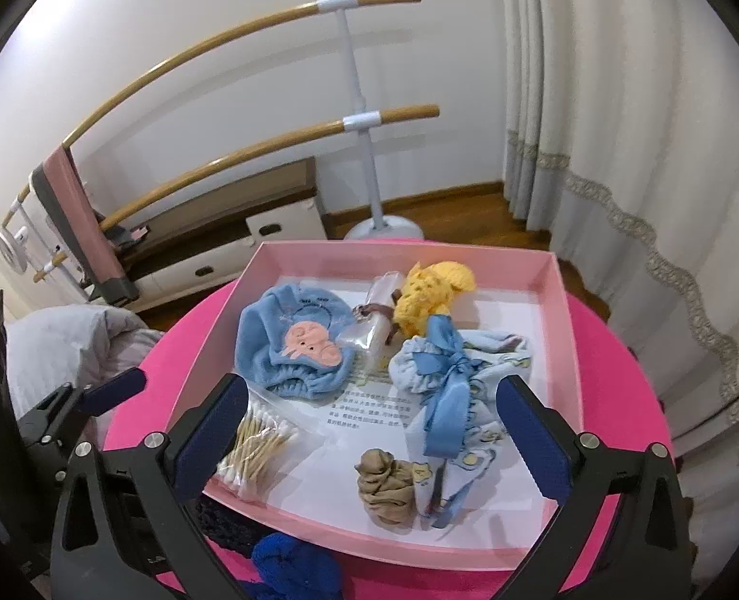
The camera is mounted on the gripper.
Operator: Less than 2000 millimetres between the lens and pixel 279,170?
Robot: yes
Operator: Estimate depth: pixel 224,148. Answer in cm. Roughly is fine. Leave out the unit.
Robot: 111
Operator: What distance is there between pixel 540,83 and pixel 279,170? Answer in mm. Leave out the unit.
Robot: 1148
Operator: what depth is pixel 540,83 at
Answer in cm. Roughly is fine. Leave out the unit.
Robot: 74
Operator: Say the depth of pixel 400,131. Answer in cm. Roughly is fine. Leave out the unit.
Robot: 124
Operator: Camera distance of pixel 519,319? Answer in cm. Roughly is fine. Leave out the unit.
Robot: 23
